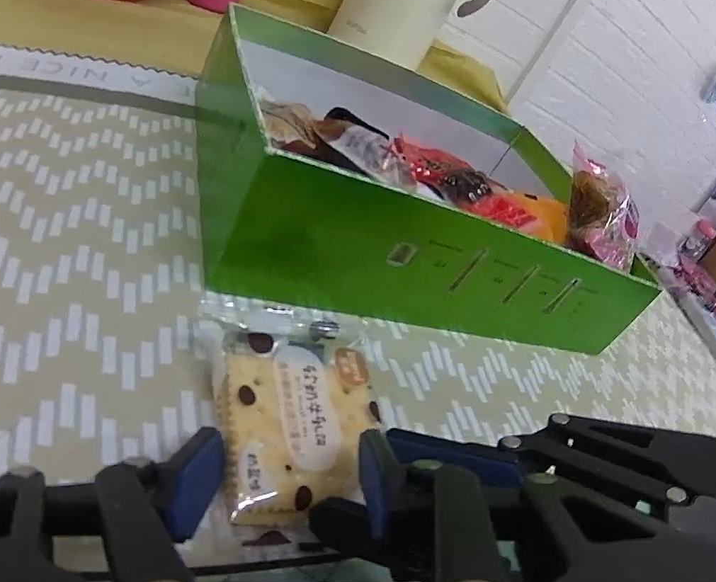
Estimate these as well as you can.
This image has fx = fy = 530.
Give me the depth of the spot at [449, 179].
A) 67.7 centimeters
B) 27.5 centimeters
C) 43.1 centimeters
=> B
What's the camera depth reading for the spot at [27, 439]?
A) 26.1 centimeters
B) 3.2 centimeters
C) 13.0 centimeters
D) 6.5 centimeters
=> C
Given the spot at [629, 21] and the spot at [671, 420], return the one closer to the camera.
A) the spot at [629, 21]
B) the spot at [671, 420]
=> B
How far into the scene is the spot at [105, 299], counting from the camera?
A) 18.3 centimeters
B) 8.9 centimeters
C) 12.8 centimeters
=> A
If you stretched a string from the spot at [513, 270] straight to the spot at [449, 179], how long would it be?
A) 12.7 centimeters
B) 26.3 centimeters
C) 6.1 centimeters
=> C
